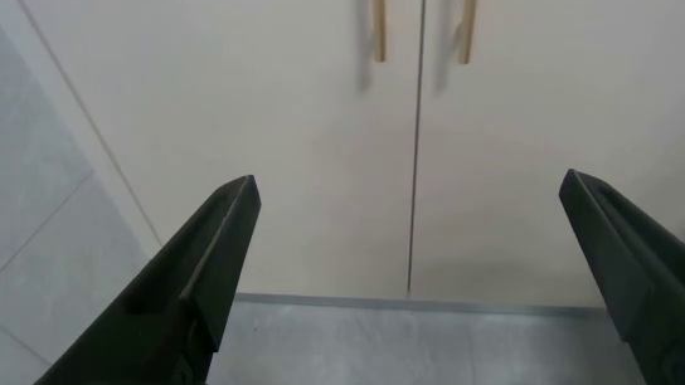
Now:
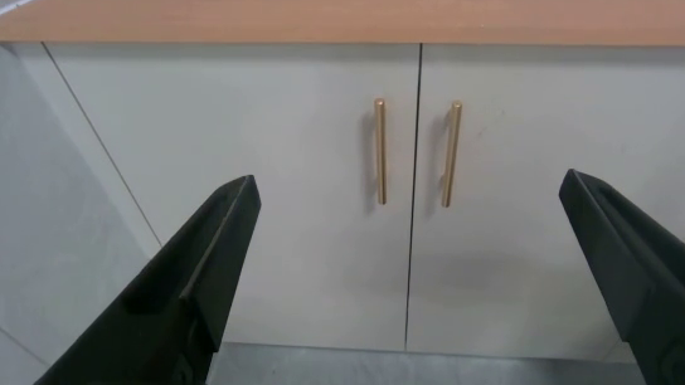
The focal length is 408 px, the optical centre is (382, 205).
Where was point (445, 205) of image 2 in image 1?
[462, 63]
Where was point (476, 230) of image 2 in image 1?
[499, 116]
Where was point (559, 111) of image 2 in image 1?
out of view
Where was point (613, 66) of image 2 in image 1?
out of view
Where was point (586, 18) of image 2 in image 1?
out of view
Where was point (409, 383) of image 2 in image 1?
[413, 341]
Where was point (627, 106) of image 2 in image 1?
out of view
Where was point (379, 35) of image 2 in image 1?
out of view
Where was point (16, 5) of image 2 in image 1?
out of view
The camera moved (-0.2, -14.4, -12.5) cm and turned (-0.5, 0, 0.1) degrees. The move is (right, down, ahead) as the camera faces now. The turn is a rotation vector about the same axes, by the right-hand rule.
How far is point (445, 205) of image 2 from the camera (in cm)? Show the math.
Same point in image 1: (462, 63)
Lens distortion: small
With the camera's turn undone = (462, 63) rotated by (0.5, 0, -0.1) degrees = (462, 59)
Disparity in y = 59 - 205 = -146 px
Pixels from centre = 59 - 205 = -146 px
Depth = (focal length * move down - pixels from centre * move ahead) / disparity = (408 * (-14.4) - (-146) * (-12.5)) / (-146) = (-5875.2 - 1825) / (-146) = -7700.2 / (-146) = 52.7 cm
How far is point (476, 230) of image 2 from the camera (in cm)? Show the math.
Same point in image 1: (499, 116)
Lens distortion: small
With the camera's turn undone = (499, 116) rotated by (0.5, 0, -0.1) degrees = (499, 112)
Disparity in y = 112 - 230 = -118 px
Pixels from centre = 112 - 205 = -93 px
Depth = (focal length * move down - pixels from centre * move ahead) / disparity = (408 * (-14.4) - (-93) * (-12.5)) / (-118) = (-5875.2 - 1162.5) / (-118) = -7037.7 / (-118) = 59.6 cm
